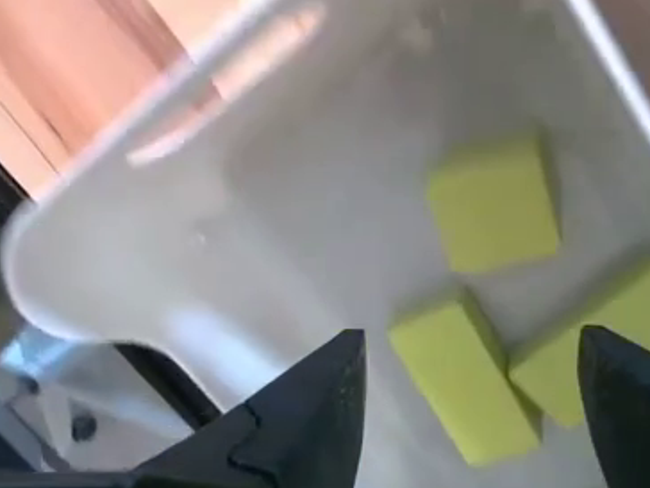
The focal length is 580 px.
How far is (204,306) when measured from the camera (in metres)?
0.213

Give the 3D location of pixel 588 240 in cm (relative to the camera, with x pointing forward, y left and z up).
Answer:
(17.7, -8.5, 0.1)

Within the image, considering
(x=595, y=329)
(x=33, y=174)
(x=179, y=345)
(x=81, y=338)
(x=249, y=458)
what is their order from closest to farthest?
1. (x=249, y=458)
2. (x=595, y=329)
3. (x=81, y=338)
4. (x=179, y=345)
5. (x=33, y=174)

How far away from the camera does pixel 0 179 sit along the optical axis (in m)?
0.252

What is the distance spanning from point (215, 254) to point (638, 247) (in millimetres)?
146

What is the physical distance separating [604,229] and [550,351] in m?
0.043

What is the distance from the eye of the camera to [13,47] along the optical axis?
8.81 inches

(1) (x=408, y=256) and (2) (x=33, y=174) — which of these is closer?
(1) (x=408, y=256)

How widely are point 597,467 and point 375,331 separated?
0.103 meters

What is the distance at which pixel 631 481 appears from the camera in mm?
78

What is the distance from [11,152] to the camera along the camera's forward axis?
0.800 ft

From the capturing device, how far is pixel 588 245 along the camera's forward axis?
7.01 inches

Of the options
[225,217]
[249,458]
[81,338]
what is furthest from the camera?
[225,217]

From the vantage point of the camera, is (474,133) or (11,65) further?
(11,65)

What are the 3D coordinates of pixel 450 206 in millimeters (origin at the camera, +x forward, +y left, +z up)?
(163, -36, 11)

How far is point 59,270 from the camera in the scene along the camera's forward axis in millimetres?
158

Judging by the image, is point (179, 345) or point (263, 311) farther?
point (263, 311)

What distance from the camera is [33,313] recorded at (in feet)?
0.491

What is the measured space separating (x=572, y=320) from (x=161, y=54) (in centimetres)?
16.2

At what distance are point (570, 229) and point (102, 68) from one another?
6.61 inches

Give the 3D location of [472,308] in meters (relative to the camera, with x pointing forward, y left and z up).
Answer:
(0.193, -0.050, -0.022)

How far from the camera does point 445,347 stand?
195 millimetres

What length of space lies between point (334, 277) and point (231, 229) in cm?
4.1
